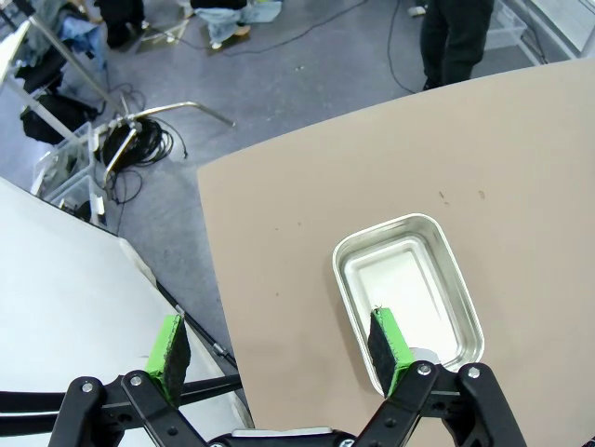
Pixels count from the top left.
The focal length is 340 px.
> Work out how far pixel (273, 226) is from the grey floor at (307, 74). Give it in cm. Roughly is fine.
About 143 cm, straight-line.
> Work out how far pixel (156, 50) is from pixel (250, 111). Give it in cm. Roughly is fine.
About 100 cm, straight-line.
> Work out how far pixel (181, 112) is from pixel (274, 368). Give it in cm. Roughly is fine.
About 167 cm, straight-line.
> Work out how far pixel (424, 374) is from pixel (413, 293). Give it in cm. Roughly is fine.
About 31 cm, straight-line.
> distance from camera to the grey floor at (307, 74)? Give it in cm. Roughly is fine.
About 162 cm.
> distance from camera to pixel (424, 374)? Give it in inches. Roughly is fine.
4 in, roughly.
